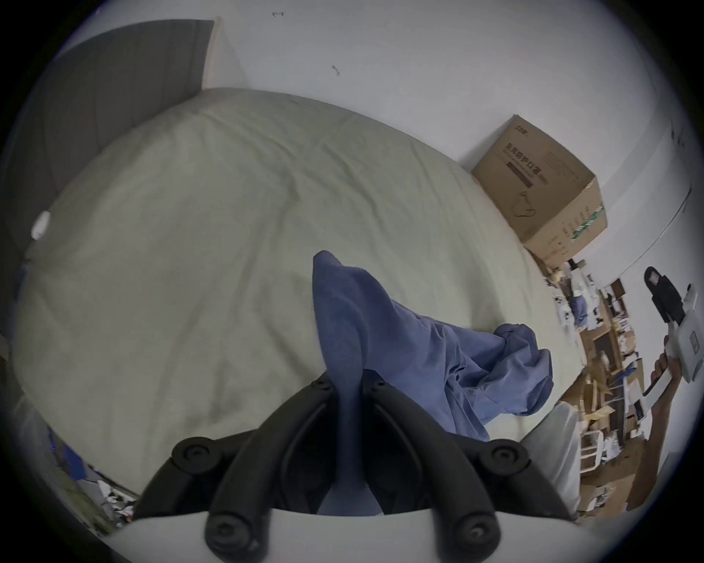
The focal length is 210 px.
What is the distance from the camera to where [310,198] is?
0.298m

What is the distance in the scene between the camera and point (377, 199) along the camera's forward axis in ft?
1.200

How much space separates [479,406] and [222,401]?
27.5cm

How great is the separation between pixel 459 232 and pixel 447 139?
2.739 ft

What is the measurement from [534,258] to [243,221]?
1108mm

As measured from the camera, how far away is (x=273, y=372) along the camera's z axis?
0.167 metres

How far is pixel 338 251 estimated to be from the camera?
26.6cm

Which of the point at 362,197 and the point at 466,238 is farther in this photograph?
the point at 466,238

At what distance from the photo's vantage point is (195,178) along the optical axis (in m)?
0.236

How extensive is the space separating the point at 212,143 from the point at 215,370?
1.348ft

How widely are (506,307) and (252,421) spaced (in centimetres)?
48.2

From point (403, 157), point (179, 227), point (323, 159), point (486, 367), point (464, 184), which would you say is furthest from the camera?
point (464, 184)

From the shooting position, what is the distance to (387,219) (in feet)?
1.127

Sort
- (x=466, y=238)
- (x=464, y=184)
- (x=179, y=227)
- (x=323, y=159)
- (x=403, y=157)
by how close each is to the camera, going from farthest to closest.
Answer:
(x=464, y=184)
(x=403, y=157)
(x=466, y=238)
(x=323, y=159)
(x=179, y=227)

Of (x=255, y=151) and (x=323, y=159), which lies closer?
(x=255, y=151)

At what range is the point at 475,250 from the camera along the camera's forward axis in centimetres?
43.1

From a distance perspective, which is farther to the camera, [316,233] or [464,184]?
[464,184]

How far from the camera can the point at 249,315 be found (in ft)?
0.600

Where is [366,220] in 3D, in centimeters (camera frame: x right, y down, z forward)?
(2.2, -9.8, 32.0)

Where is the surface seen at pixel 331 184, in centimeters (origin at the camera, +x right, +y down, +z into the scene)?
(-3.7, -17.2, 33.8)

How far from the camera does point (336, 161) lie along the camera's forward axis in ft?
1.286

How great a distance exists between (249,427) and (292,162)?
1.309ft

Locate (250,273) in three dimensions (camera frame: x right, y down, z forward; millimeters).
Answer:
(-107, -9, 204)
